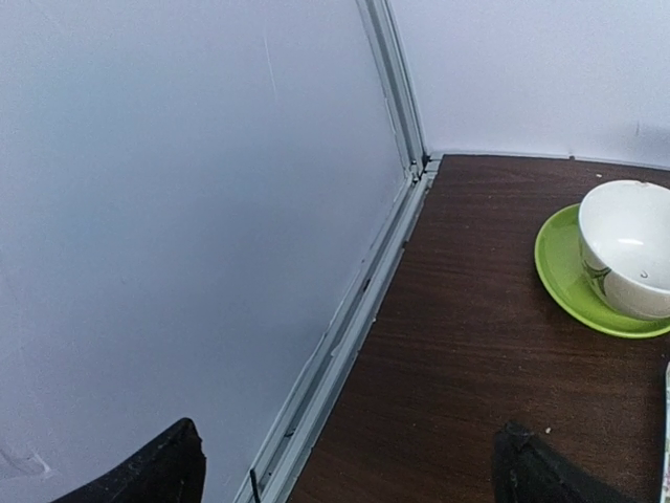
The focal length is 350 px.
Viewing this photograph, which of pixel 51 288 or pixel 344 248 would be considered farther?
pixel 344 248

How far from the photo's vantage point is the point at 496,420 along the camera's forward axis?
0.655 ft

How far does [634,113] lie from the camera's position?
0.993ft

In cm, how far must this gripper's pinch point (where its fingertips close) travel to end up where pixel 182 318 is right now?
13.6

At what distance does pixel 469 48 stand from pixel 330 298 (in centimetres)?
33.7

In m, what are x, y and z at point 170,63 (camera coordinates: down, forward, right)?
(-0.112, 0.161, -0.098)

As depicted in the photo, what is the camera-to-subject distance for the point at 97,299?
14.3 cm

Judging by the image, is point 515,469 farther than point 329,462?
No

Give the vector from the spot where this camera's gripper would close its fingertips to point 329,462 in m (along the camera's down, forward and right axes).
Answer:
(0.084, 0.121, -0.011)

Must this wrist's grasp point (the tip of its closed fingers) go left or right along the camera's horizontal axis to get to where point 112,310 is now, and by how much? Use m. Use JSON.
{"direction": "left", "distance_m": 0.118}

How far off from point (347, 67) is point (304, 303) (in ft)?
0.791

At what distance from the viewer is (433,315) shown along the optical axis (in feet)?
0.900

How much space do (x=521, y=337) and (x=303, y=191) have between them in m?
0.207

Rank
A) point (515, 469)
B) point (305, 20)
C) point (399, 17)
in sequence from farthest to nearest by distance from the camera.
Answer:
point (399, 17) > point (305, 20) > point (515, 469)

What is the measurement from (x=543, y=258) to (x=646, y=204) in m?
0.103

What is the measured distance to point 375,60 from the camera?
0.378 m

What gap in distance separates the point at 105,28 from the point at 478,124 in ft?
1.423

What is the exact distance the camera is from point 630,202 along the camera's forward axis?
0.716ft

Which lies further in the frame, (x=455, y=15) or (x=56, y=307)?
(x=455, y=15)

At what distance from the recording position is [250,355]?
0.787ft

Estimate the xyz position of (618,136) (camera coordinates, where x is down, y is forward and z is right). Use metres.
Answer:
(-0.158, 0.334, 0.347)

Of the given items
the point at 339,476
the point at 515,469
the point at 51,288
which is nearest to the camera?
the point at 515,469

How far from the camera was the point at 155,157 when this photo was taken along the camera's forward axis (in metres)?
0.166

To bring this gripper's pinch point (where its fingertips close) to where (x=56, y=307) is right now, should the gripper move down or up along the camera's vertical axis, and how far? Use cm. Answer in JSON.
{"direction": "up", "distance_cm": 3.2}

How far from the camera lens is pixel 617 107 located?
12.26 inches

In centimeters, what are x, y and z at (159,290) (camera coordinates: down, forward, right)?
(1.6, 17.5, -10.1)

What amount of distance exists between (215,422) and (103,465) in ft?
0.274
